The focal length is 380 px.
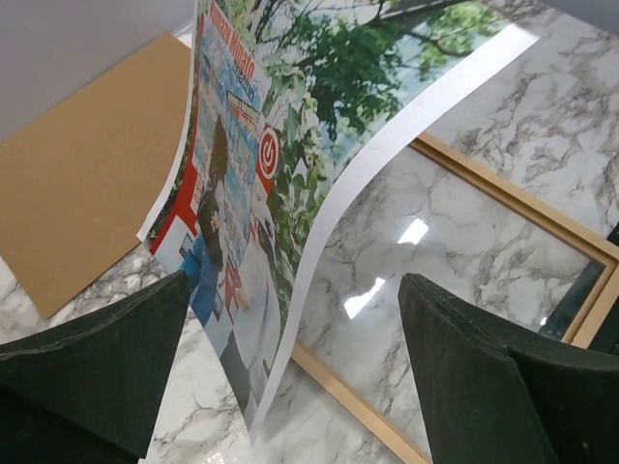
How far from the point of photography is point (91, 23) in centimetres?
56.1

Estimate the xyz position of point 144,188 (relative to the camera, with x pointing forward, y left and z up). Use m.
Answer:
(0.520, 0.231, 0.067)

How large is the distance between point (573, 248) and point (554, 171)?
112 millimetres

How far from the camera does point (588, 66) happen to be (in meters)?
0.571

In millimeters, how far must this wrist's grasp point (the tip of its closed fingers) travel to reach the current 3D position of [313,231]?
36

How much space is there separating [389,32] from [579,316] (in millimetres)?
401

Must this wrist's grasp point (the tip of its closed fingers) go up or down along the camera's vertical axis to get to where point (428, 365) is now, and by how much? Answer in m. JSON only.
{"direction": "down", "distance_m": 0.020}

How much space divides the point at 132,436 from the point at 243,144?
17.9cm

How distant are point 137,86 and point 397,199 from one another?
44.8 centimetres

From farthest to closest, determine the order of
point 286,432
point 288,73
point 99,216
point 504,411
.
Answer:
point 99,216, point 286,432, point 288,73, point 504,411

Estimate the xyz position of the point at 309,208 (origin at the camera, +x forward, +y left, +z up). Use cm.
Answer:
(17.8, 0.1, 1.3)

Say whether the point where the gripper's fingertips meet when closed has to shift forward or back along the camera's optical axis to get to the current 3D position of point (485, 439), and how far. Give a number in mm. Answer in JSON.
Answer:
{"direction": "back", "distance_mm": 70}

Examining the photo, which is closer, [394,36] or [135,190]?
[394,36]

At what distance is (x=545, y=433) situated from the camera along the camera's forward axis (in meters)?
0.062

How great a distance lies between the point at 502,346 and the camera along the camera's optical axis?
0.077m

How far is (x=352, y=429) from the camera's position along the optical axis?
0.384m

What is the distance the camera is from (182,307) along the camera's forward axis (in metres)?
0.140

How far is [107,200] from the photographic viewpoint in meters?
0.515

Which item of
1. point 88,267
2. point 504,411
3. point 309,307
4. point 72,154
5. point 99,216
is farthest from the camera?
point 72,154

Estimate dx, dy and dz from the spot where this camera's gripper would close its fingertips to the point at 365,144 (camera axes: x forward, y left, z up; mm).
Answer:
(4, -28, 56)

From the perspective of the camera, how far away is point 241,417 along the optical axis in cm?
39.4

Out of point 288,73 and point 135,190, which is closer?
point 288,73

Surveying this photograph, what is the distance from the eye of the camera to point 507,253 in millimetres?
452

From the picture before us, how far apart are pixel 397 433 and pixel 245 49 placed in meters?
0.361

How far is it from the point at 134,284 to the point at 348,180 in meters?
0.395

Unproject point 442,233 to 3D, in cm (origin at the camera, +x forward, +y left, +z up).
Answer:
(46.8, -16.1, 0.4)
